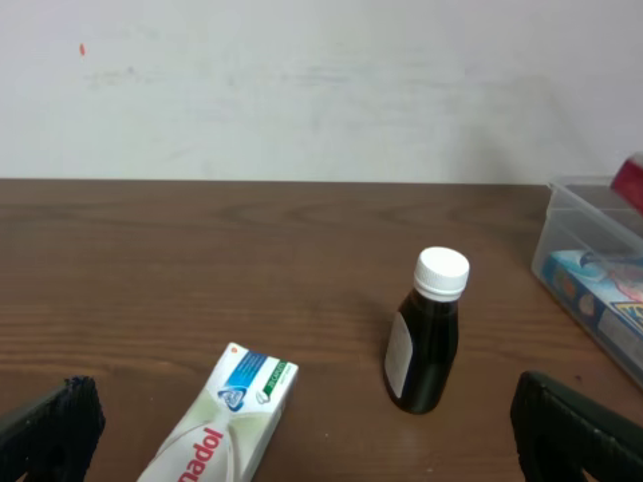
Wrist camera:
Q: Planning a pinch grasp: is the dark bottle near (422, 340) narrower than the 2 cm finger gap? Answer yes or no.
A: No
